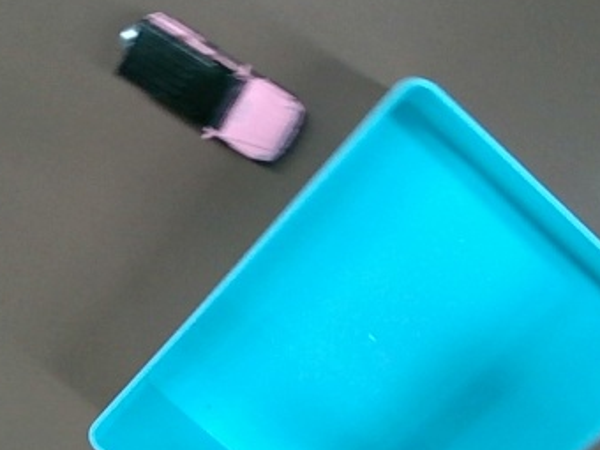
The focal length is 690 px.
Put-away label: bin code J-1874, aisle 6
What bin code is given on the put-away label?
The bin code on the label is J-1874.
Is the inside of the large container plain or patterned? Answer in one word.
Plain
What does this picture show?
A pink and black toy vehicle sits on a dark greyish-brown surface beside a large bright blue open container, seen from above.
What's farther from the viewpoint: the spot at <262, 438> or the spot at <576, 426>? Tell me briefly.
The spot at <262, 438> lies farther out.
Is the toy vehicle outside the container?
Yes, the toy vehicle is outside the container.
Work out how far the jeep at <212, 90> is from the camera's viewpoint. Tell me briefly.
Looks like 45.7 cm.
